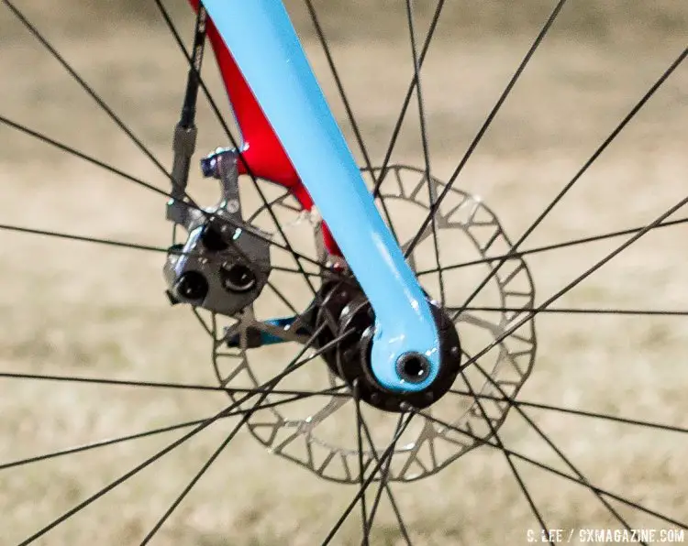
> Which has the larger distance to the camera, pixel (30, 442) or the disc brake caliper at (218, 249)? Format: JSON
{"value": "pixel (30, 442)"}
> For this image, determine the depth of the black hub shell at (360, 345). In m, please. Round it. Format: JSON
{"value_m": 0.54}
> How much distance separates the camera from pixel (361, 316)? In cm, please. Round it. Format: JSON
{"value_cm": 55}
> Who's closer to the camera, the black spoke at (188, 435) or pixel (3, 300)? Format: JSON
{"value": "black spoke at (188, 435)"}
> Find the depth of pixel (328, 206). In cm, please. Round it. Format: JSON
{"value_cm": 49}
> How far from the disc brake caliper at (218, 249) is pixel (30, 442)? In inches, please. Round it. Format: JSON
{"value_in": 8}
